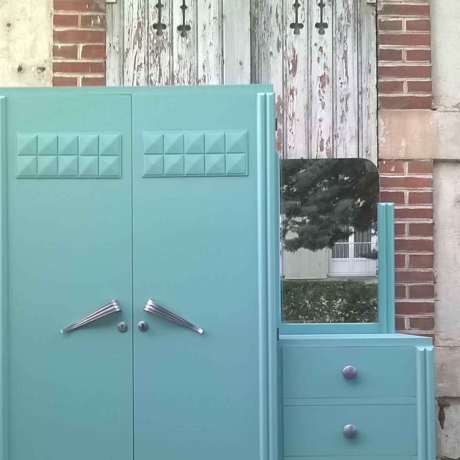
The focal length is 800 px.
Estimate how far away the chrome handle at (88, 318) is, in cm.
268.0
